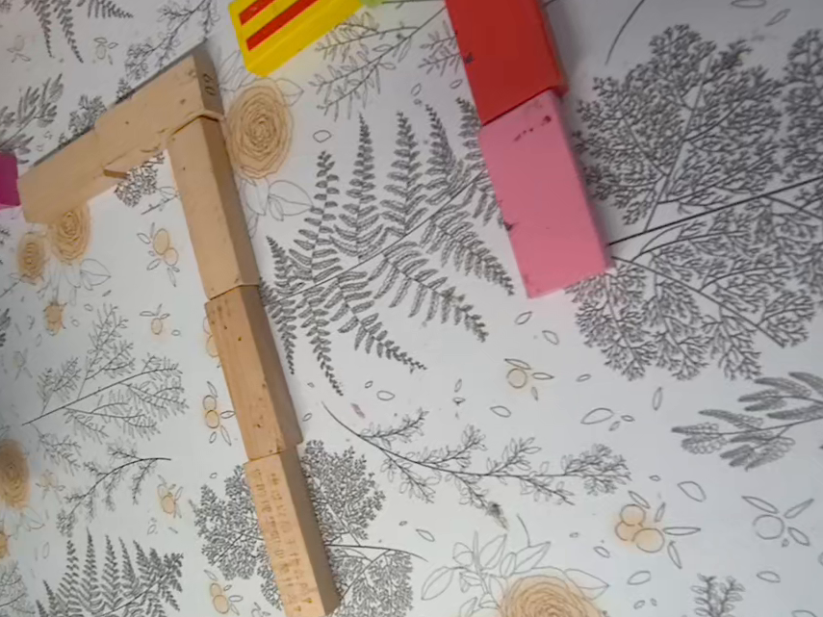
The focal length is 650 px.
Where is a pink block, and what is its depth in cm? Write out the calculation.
Position in the image: (527, 148)
Edges: (514, 108), (569, 285)
Span in pixels = √((569 - 514)² + (285 - 108)²) = 185 px
True span ≈ 6.1 cm
Distance from the camera = focal length · true span / span in pixels = 650 · 6.1 / 185 = 21.4 cm
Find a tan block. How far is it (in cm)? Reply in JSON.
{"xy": [276, 480], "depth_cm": 30.4}
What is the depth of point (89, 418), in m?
0.395
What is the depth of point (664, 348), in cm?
22.5
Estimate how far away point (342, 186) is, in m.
0.283
